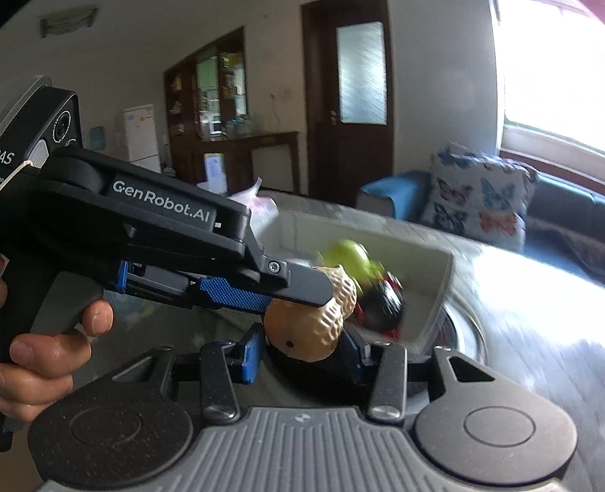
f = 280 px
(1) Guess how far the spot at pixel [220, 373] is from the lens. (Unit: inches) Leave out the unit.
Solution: 2.9
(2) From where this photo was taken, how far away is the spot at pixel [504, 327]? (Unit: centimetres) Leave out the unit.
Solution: 28.0
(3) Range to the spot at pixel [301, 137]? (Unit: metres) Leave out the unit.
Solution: 2.418
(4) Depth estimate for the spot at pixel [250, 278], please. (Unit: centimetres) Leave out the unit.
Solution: 12.0
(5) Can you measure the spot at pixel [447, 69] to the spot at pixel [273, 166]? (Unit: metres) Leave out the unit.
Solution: 1.928
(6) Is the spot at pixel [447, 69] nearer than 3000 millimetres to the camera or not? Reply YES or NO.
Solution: YES
